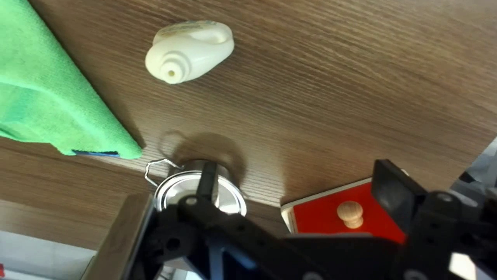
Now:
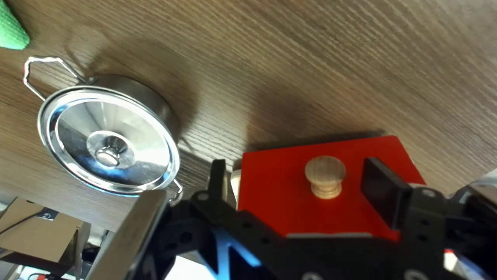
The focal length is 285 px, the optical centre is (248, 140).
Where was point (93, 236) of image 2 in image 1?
out of view
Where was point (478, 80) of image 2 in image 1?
[428, 112]
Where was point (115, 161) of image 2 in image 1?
hidden
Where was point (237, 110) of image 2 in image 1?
[274, 164]
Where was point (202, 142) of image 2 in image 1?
[255, 190]
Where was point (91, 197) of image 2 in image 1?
hidden
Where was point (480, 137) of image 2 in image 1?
[447, 146]
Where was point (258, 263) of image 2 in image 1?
on the gripper
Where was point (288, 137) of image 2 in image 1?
[313, 174]
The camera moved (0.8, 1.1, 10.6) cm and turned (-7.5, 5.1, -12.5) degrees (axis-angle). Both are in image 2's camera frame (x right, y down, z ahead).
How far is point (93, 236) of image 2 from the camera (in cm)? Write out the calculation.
Match in image 1: out of view, so can't triangulate
Depth by eye ≈ 170.7 cm
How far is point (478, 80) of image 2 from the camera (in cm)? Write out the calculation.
Match in image 1: (428, 112)
Lens distortion: small
Without the rotation = (428, 112) rotated by (7.5, -5.1, 12.5) degrees = (402, 112)
Parallax in x = 402 - 478 = -76 px
Pixels from centre = 402 - 248 = 154 px
Depth = (focal length × move right - pixels from centre × move ahead) / parallax = (285 × 0.8 - 154 × 10.6) / (-76) = (228 - 1632.4) / (-76) = -1404.4 / (-76) = 18.5 cm
